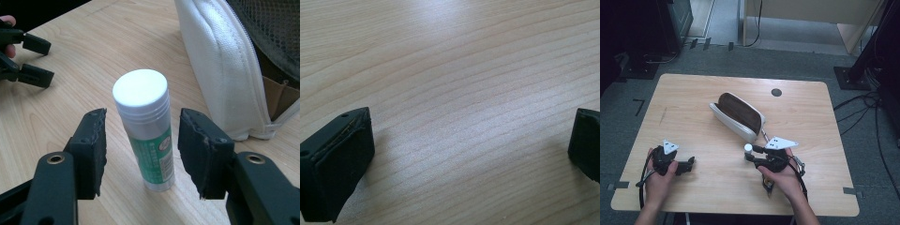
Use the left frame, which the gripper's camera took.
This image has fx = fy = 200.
how far is the pouch at pixel (222, 70) from the glue stick at pixel (143, 136) in real life -> ~0.062 m
Does a 0.01 m opening suffice to grasp the glue stick at pixel (143, 136) across its width? -> no
Checking: how far is the pouch at pixel (222, 70) from my camera right now? -> It's 0.118 m away.
